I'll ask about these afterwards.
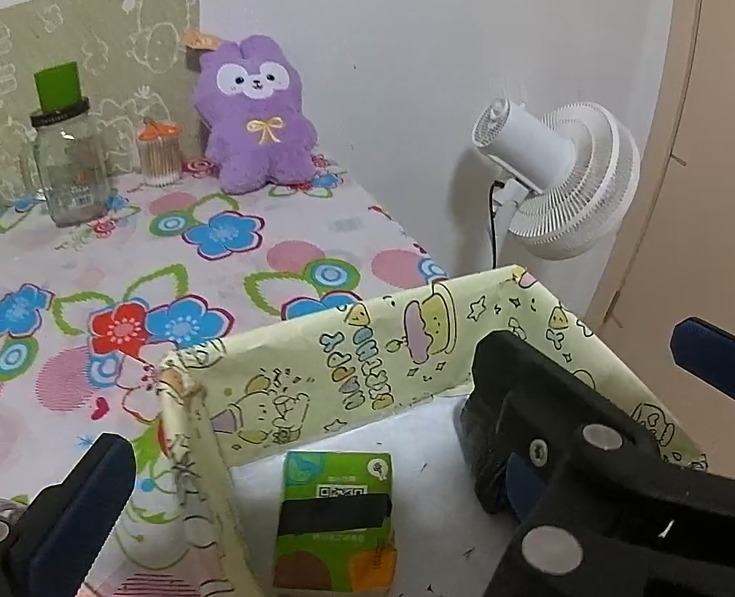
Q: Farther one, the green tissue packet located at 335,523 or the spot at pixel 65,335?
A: spot at pixel 65,335
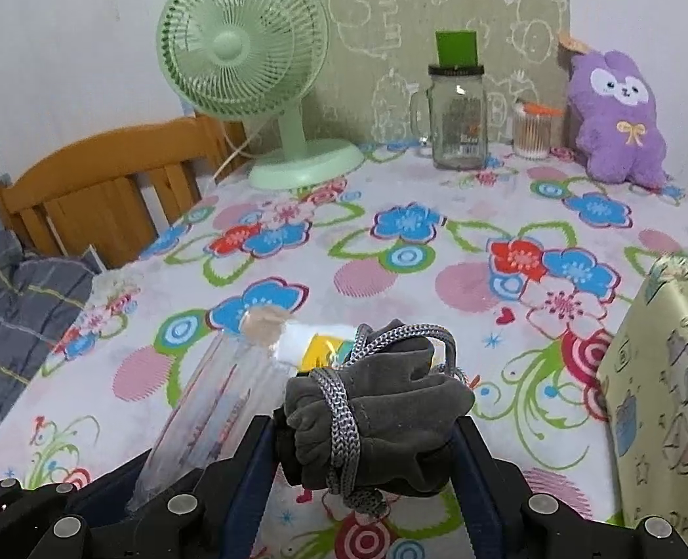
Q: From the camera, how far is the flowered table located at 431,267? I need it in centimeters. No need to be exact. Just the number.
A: 34
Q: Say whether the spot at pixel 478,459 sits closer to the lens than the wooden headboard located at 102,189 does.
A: Yes
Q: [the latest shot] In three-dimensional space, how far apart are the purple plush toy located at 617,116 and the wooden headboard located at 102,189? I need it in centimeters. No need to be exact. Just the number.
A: 100
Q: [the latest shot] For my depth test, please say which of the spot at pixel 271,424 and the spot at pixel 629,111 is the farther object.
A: spot at pixel 629,111
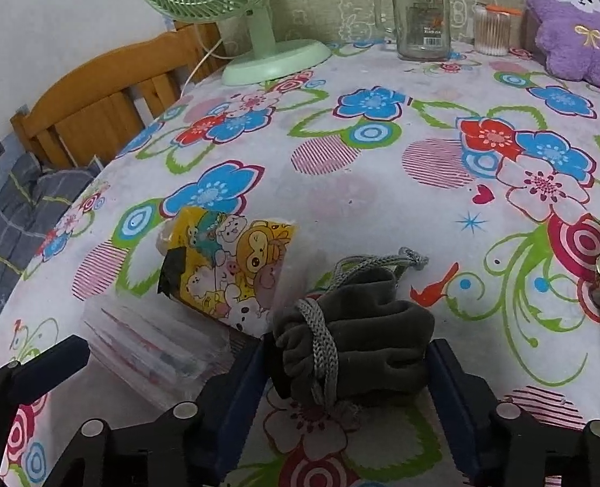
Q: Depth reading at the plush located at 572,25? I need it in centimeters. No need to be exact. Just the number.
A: 25
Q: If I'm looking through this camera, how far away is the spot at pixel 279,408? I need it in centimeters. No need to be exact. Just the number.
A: 13
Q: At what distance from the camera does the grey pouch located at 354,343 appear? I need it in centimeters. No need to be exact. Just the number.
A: 11
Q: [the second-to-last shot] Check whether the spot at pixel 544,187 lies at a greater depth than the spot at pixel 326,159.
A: No
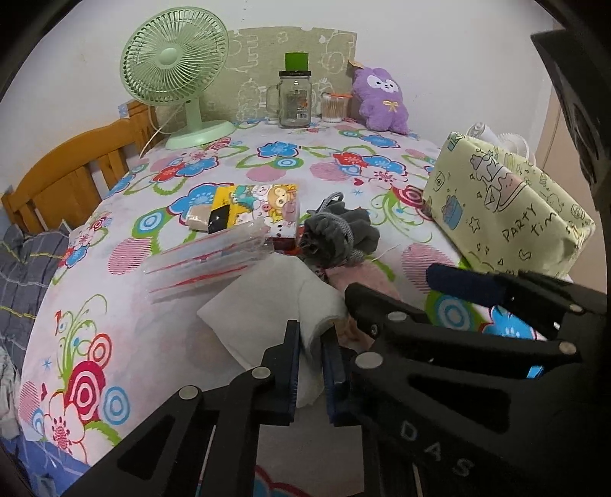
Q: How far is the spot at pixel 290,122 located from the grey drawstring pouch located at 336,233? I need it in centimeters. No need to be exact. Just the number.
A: 43
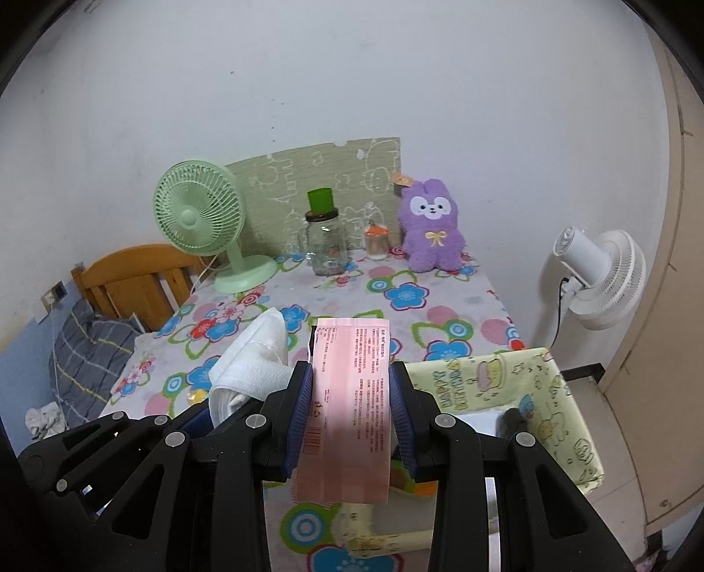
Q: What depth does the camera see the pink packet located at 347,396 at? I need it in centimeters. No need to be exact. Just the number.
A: 12
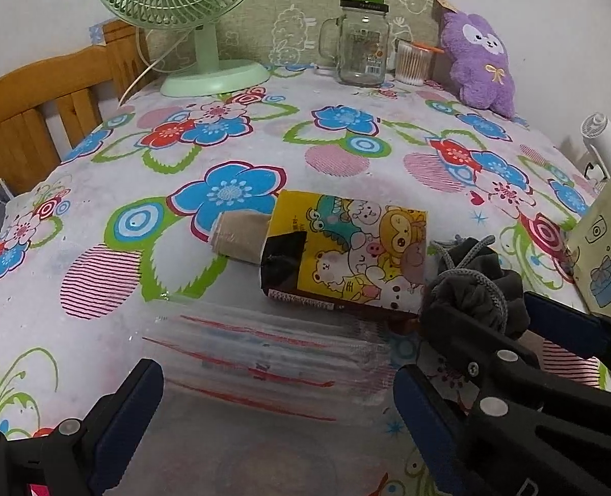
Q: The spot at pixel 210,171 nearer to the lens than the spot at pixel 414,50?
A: Yes
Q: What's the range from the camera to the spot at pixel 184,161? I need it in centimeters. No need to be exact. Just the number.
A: 25
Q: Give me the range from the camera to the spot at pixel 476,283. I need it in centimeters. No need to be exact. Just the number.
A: 12
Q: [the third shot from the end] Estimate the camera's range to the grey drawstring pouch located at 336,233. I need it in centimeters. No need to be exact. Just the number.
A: 16
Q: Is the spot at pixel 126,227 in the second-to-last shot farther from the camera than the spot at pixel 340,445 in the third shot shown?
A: Yes
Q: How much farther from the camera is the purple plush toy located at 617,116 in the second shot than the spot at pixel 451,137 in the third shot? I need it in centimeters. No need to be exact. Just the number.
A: 18
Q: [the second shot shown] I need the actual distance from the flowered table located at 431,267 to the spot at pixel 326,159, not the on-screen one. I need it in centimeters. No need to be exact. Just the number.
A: 29
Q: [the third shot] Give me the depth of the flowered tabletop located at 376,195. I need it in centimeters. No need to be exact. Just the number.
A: 20
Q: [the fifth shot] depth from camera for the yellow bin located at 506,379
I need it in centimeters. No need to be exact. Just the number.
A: 23
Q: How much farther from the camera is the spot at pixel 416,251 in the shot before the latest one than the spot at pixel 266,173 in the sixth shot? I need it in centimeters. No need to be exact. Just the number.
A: 32
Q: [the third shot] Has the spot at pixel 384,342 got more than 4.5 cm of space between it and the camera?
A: Yes
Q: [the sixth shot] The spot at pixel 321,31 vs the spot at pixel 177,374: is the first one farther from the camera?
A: Yes
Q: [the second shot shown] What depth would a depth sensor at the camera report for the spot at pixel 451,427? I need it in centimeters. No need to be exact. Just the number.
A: 11
